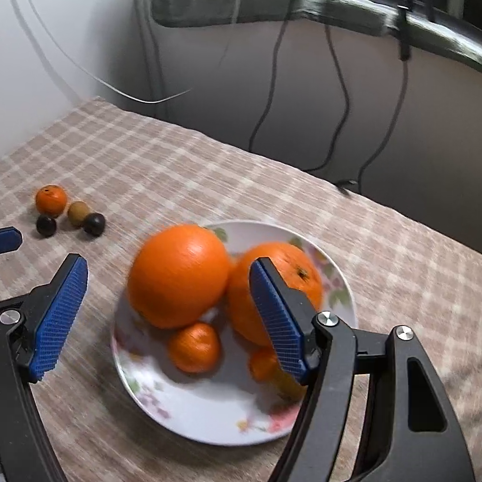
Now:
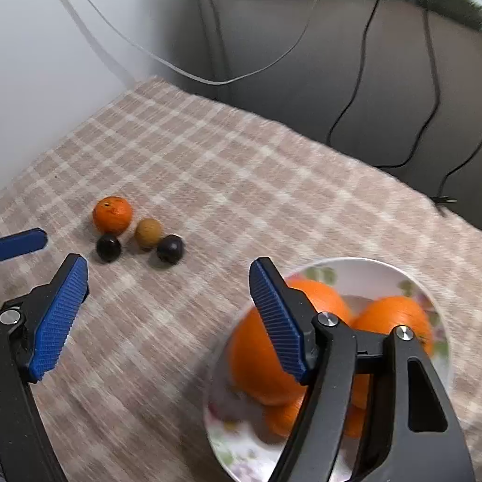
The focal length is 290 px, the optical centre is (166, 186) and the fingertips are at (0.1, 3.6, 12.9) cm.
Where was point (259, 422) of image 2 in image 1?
[162, 357]
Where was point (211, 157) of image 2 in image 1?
[135, 157]
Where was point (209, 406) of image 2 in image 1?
[115, 336]
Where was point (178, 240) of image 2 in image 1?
[100, 217]
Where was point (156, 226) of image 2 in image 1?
[84, 206]
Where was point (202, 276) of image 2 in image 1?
[119, 244]
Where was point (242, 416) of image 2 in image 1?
[147, 351]
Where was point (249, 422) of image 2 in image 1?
[154, 358]
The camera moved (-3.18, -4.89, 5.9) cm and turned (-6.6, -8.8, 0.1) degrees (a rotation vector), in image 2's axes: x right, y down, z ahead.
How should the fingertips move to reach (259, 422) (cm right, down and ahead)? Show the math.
In image 1: (162, 357)
Lens distortion: too large to triangulate
Estimated depth ≈ 13.1 cm
Right of the camera ≈ 5.9 cm
Down from the camera ≈ 15.1 cm
Offset = (right, down, depth) - fingertips = (5.9, 15.1, 13.1) - (0.1, 3.6, 12.9) = (5.8, 11.5, 0.2) cm
Would closing now pinch that exact spot? no
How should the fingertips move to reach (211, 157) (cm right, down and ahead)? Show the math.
In image 1: (135, 157)
Lens distortion: small
Corrected for the turn = (135, 157) rotated by (6.6, 8.8, -0.1) degrees = (179, 123)
Disparity in y = 123 - 157 = -34 px
Pixels from centre = 123 - 186 = -63 px
Depth = (focal length * move down - pixels from centre * move ahead) / disparity = (290 * (-4.89) - (-63) * 5.9) / (-34) = (-1418.1 - (-371.7)) / (-34) = -1046.4 / (-34) = 30.8 cm
Right of the camera = (x - centre x) * depth / focal length = (211 - 166) * 30.8 / 290 = 4.8 cm
Down from the camera = (y - centre y) * depth / focal length = (157 - 186) * 30.8 / 290 = -3.1 cm
Offset = (right, down, depth) - fingertips = (4.8, -3.1, 30.8) - (0.1, 3.6, 12.9) = (4.7, -6.7, 17.9) cm
Would closing now pinch that exact spot? no
